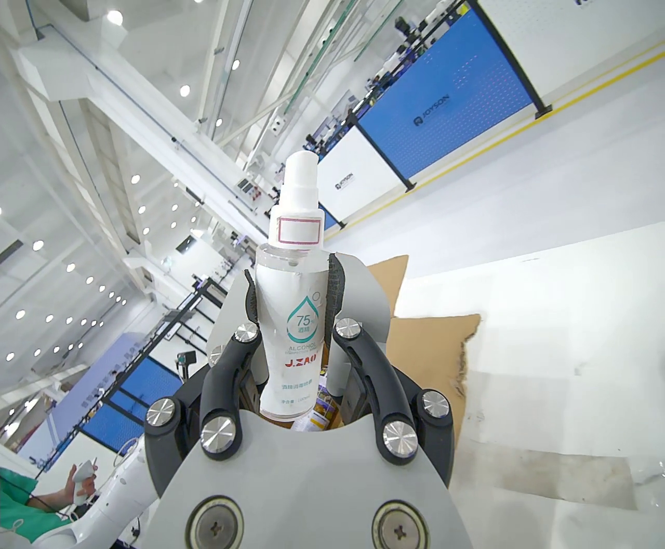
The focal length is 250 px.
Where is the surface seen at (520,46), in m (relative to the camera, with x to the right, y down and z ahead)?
(1.618, -1.744, 1.674)

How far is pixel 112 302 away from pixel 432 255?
6715 millimetres

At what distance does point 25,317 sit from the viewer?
155.01 inches

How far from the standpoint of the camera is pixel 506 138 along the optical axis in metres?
2.075

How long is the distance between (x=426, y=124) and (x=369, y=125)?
0.656 meters

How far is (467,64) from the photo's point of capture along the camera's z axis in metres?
1.952

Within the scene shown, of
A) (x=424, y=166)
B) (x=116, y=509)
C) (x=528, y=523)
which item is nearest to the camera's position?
(x=528, y=523)

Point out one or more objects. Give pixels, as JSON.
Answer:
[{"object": "spray bottle", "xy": [294, 291]}]

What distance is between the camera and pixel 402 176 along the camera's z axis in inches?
121.81

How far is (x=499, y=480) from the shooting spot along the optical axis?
0.270 metres

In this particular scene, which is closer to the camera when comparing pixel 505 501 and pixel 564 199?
pixel 505 501

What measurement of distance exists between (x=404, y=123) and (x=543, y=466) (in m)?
3.067

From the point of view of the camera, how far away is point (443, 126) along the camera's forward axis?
241.7cm

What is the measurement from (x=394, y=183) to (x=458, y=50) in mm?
1512

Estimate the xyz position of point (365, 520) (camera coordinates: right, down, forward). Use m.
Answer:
(0.011, 0.051, 0.049)

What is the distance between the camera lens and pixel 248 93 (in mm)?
4487

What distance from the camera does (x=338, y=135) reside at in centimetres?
319.8

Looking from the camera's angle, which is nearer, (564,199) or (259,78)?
(564,199)
